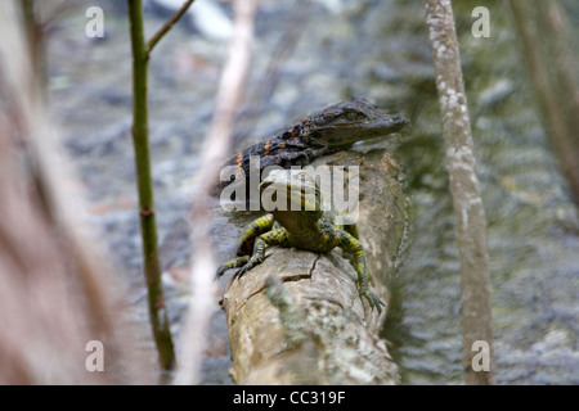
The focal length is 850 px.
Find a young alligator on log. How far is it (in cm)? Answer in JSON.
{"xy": [318, 136], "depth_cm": 42.1}
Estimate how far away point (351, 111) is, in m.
0.413
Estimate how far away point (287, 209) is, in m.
0.316
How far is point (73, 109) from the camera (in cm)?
45.6
